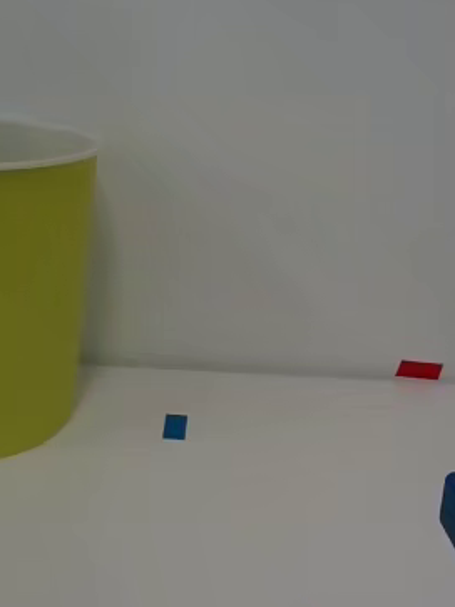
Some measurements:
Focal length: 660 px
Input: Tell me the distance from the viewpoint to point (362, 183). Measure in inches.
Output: About 22.0in
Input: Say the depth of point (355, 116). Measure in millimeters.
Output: About 538mm
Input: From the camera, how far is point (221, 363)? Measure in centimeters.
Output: About 64.5cm
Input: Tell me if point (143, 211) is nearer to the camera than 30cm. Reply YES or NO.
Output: NO
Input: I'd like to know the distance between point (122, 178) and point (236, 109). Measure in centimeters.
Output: About 11.5cm
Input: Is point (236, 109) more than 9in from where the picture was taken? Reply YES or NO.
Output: YES
